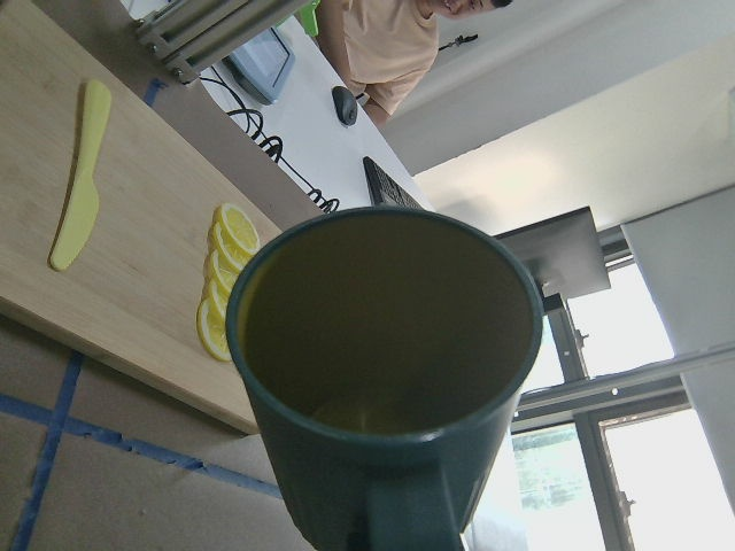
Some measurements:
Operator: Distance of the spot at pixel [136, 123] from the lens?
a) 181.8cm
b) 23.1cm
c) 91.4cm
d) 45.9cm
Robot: d)
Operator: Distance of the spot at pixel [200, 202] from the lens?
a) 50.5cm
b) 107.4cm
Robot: a)
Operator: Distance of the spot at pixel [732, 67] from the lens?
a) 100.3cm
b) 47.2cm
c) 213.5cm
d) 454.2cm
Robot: c)
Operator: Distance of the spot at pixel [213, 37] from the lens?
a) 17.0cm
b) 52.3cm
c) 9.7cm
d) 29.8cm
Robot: b)
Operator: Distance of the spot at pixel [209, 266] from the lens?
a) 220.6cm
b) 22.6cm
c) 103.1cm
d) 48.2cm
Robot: d)
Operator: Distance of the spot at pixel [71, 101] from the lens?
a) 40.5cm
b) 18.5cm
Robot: a)
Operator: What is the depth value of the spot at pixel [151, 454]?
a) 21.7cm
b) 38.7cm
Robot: b)
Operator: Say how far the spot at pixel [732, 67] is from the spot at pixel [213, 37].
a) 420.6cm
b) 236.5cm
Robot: b)
